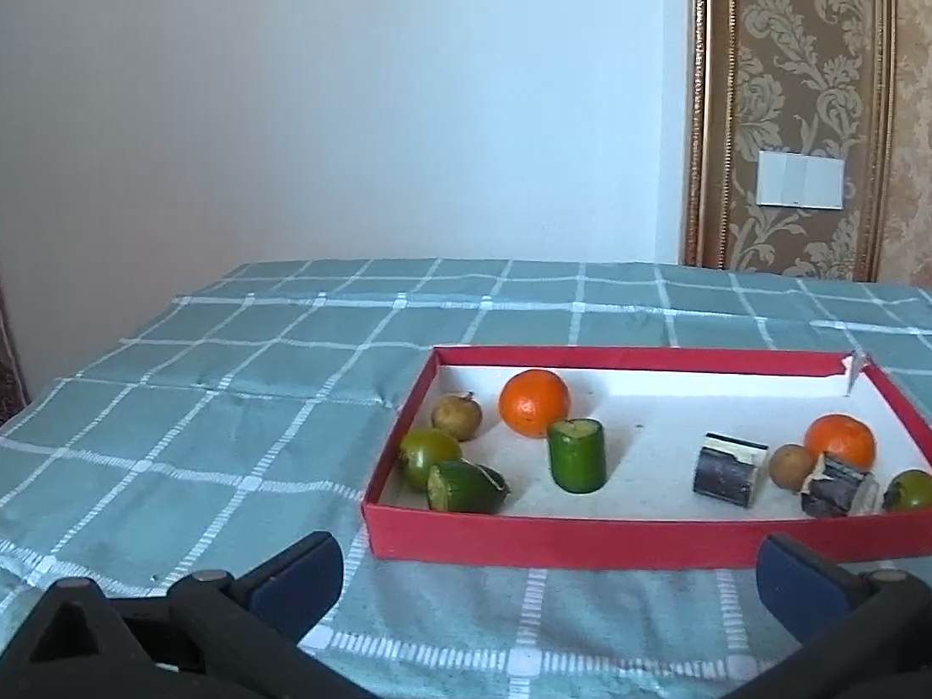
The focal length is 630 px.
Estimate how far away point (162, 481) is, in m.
0.334
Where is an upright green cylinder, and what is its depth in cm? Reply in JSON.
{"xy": [577, 454], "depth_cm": 33.2}
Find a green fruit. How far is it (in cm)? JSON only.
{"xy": [427, 452], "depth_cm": 32.3}
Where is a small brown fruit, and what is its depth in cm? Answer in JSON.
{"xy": [790, 465], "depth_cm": 33.3}
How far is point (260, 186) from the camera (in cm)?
87.5
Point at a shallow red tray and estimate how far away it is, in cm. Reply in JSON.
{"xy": [653, 539], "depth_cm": 27.2}
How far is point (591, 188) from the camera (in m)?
0.974
